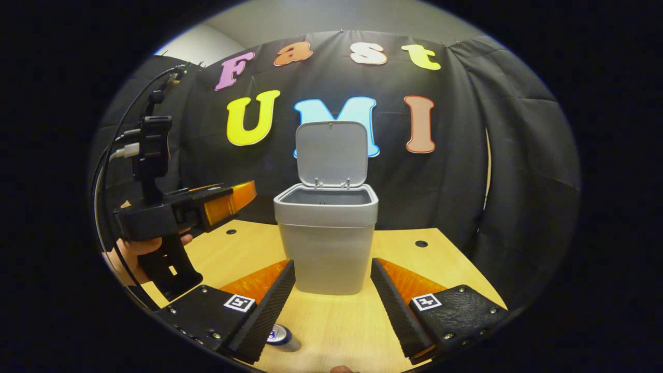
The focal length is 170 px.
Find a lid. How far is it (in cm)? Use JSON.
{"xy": [332, 141], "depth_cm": 41.5}
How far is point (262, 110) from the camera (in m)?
0.617
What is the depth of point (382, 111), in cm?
57.9
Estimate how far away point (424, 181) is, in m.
0.654
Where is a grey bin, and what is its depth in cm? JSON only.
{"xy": [325, 209], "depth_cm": 26.2}
